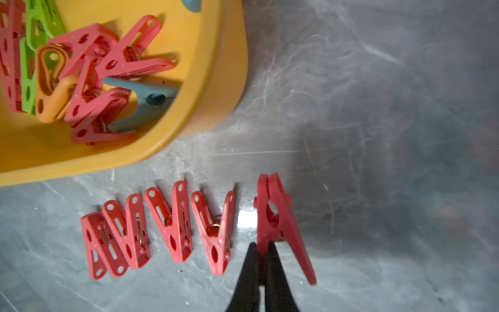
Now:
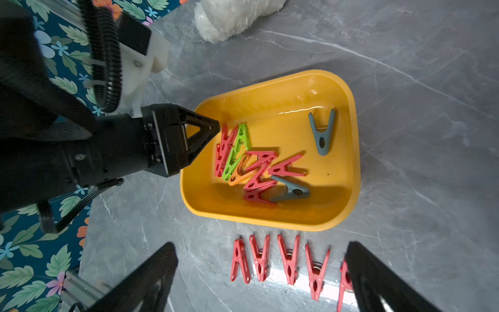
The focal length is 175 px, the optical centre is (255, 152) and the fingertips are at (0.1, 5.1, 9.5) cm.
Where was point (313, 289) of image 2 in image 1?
[212, 259]
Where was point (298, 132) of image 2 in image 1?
out of view
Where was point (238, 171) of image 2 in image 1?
[44, 88]
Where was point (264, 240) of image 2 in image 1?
[128, 205]
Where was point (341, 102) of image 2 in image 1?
out of view
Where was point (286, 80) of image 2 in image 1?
out of view
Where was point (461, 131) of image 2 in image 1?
out of view
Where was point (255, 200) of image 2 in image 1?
[93, 139]
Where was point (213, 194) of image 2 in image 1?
[28, 146]
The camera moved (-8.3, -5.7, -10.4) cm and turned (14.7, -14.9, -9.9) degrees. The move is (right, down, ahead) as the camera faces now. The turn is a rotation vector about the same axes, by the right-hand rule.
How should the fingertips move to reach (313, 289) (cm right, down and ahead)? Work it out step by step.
Same point in image 1: (212, 259)
Lens distortion: small
With the camera's turn undone = (212, 259) rotated by (-14.7, 14.9, 9.9) degrees = (230, 319)
Disparity in x = 230 - 313 = -83 px
Pixels from centre = 230 - 255 = -25 px
Depth = (focal length * move right - pixels from centre * move ahead) / disparity = (175 * (-8.3) - (-25) * (-10.4)) / (-83) = (-1452.5 - 260) / (-83) = -1712.5 / (-83) = 20.6 cm
Right of the camera ~ 6.8 cm
Down from the camera ~ 15.0 cm
Offset = (right, down, depth) - fingertips = (6.8, 15.0, 20.6) - (0.1, 5.1, 9.5) = (6.7, 9.9, 11.1) cm
Between the fingers? no
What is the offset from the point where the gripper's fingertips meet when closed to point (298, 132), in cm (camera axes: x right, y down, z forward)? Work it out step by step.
Same point in image 1: out of view, so can't triangulate
Depth by eye ~ 25.7 cm
Right of the camera ~ 6.4 cm
Down from the camera ~ -2.8 cm
Offset = (right, down, depth) - fingertips = (6.4, -2.8, 25.7) - (0.1, 5.1, 9.5) = (6.3, -7.9, 16.2) cm
Between the fingers? no
